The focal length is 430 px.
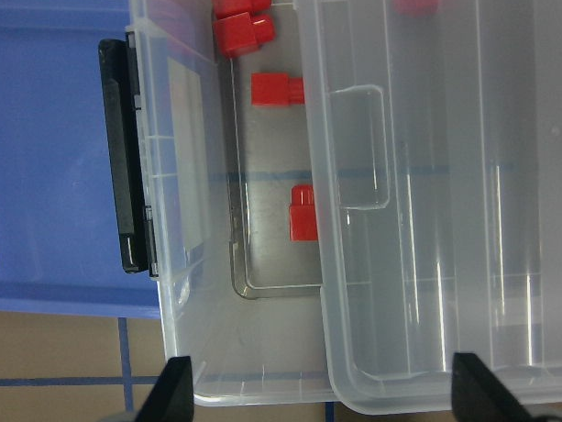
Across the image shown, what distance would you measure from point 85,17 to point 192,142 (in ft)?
0.696

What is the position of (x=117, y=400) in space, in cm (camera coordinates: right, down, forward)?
(-19.5, 22.6, 51.0)

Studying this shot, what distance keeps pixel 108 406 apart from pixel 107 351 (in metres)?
0.070

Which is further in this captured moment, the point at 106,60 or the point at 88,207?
the point at 88,207

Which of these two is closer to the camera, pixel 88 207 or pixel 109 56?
pixel 109 56

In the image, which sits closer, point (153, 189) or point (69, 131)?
point (153, 189)

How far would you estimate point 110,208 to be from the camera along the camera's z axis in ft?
1.567

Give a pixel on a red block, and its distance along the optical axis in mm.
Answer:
(300, 212), 435 mm

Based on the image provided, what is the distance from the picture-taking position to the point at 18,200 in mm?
481

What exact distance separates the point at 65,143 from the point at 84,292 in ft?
0.549

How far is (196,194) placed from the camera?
0.364m

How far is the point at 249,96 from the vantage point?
18.00 inches

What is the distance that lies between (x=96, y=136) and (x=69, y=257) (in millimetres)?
141

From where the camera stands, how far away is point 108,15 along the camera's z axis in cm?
44.2

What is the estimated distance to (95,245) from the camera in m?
0.483

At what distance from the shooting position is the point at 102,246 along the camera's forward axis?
483 millimetres

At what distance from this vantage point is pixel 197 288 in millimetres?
369

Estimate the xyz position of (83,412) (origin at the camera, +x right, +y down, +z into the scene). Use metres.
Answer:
(-0.237, 0.242, 0.513)
